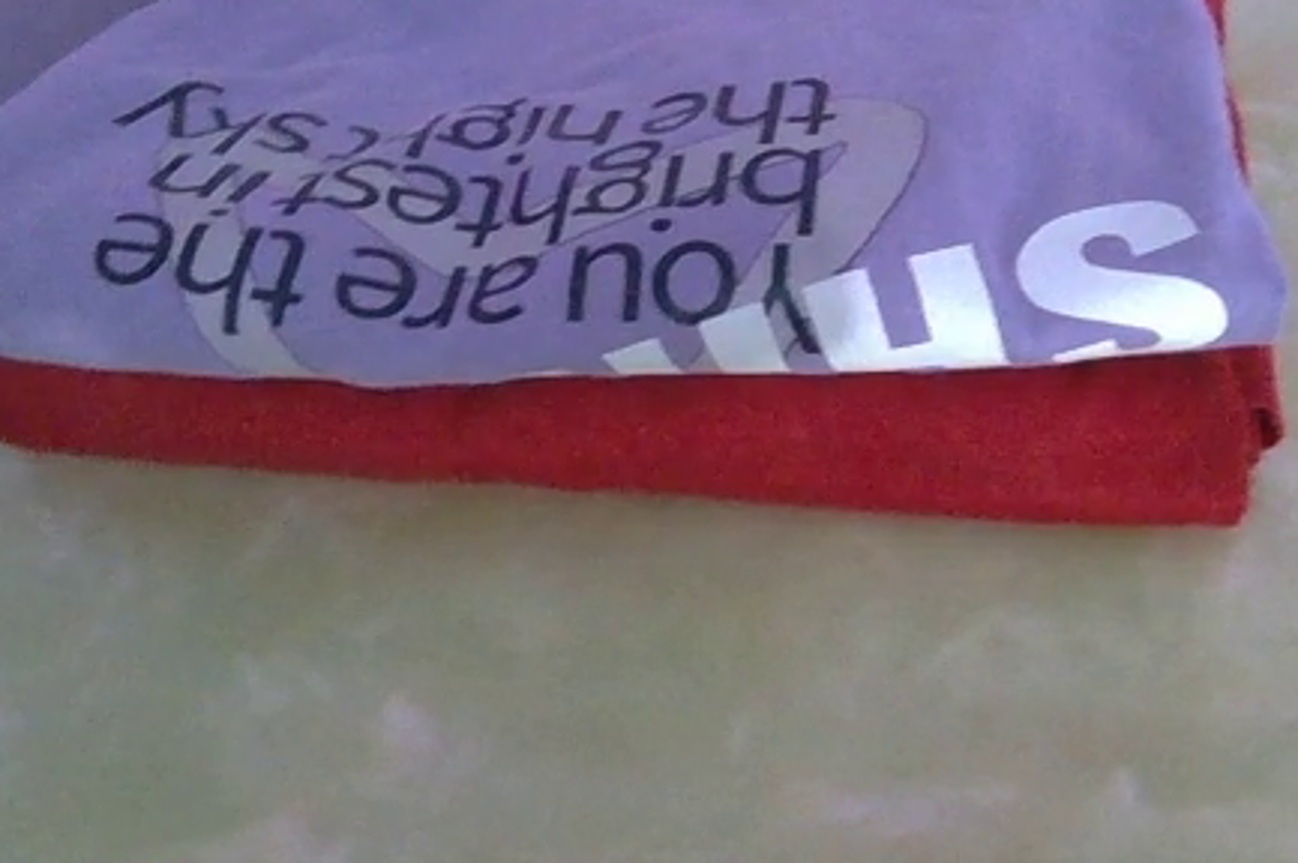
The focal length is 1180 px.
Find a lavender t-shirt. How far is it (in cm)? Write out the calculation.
Position in the image: (741, 97)
Endpoints: (13, 101), (1224, 101)
Size in pixels = 1224 - 13 = 1211 px
Real size ≈ 21.9 cm
Depth = focal length * real size / size in pixels = 1180 * 21.9 / 1211 = 21.3 cm
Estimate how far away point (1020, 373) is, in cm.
19.1
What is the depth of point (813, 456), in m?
0.203
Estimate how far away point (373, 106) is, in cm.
22.1
